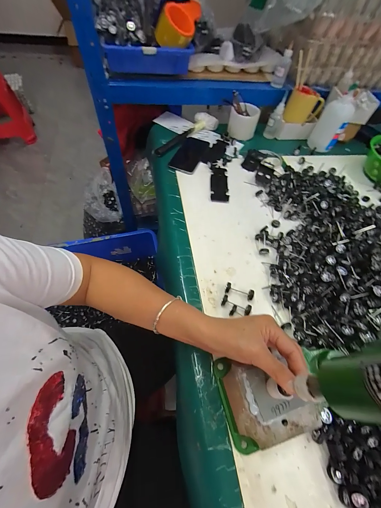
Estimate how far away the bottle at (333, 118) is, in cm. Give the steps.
Edges: (351, 92), (317, 152)
Real size: about 21.3 cm
Size in pixels = sqrt((351 - 317)^2 + (152 - 92)^2) = 69 px
Focal length: about 210 px
Distance from the camera = focal length * real size / size in pixels = 210 * 21.3 / 69 = 64.8 cm
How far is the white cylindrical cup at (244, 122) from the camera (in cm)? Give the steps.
Edges: (247, 103), (239, 141)
Real size: about 12.4 cm
Size in pixels = sqrt((247 - 239)^2 + (141 - 103)^2) = 39 px
Distance from the camera = focal length * real size / size in pixels = 210 * 12.4 / 39 = 66.8 cm
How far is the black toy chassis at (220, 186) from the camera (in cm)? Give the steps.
Edges: (219, 166), (220, 202)
Real size: about 9.7 cm
Size in pixels = sqrt((220 - 219)^2 + (202 - 166)^2) = 36 px
Distance from the camera = focal length * real size / size in pixels = 210 * 9.7 / 36 = 56.6 cm
